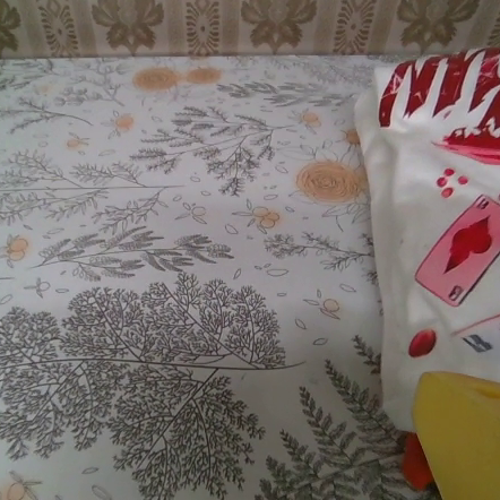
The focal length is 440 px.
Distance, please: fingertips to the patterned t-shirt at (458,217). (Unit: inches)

6 inches.

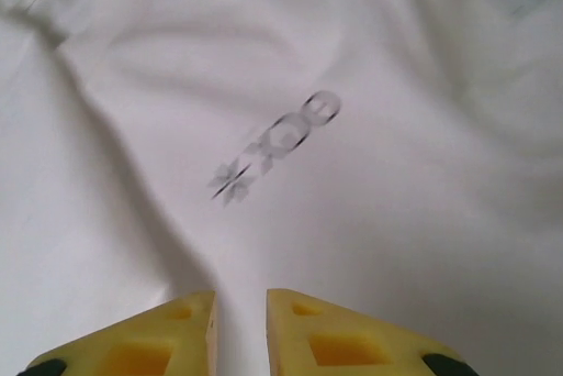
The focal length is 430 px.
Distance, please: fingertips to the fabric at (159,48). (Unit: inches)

6 inches.

